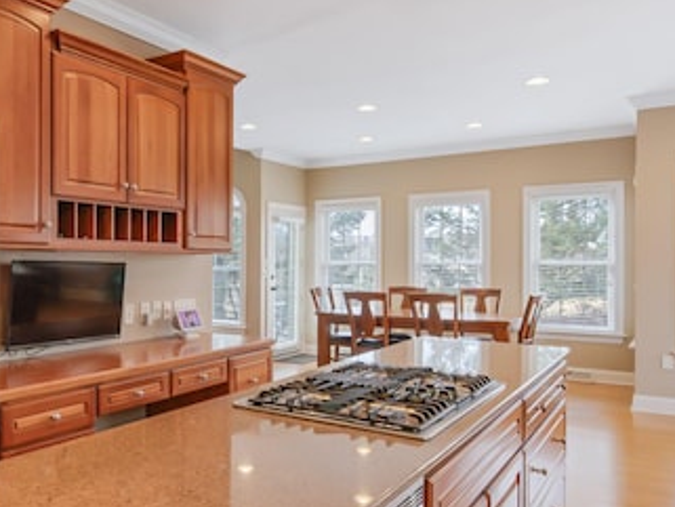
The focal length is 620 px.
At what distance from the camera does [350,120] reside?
20.9 ft

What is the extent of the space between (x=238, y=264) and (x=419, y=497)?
251 inches

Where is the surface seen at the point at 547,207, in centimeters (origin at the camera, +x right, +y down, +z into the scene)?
(229, -49, 745)

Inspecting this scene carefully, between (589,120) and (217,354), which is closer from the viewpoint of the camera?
(217,354)

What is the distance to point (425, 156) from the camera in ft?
26.3

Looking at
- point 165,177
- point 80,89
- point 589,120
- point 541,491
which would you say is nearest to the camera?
point 541,491

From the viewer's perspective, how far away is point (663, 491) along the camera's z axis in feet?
12.4

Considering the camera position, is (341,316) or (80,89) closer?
(80,89)

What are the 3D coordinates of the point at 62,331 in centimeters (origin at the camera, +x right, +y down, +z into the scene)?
(-136, 38, 287)

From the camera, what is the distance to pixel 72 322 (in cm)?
293

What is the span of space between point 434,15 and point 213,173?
1.56 m

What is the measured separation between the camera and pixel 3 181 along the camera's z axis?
2428mm

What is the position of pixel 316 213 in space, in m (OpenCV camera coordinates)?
(-0.34, -0.54, 8.72)

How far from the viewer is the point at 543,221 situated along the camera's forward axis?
294 inches

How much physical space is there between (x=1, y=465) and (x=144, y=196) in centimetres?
215

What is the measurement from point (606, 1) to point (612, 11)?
186 millimetres

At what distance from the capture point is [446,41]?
13.9ft

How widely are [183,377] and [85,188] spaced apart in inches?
40.4

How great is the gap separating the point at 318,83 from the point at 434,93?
106cm

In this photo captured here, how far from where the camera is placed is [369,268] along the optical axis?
8.36 m

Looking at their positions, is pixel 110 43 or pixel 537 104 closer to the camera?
pixel 110 43

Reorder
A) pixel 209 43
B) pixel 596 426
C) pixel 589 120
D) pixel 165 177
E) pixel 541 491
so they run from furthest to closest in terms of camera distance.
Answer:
pixel 589 120, pixel 596 426, pixel 209 43, pixel 165 177, pixel 541 491

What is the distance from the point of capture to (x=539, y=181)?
7.45 metres
